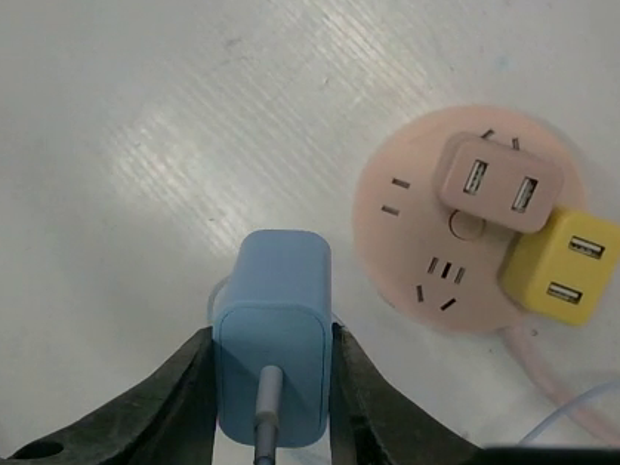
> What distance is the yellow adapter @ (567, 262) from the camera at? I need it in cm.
21
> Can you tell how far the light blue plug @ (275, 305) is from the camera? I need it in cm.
13
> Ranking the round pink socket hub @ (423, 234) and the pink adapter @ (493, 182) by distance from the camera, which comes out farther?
round pink socket hub
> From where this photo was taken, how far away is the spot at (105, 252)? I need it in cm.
31
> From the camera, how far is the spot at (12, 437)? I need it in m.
0.34
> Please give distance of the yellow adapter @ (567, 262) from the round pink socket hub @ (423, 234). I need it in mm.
66
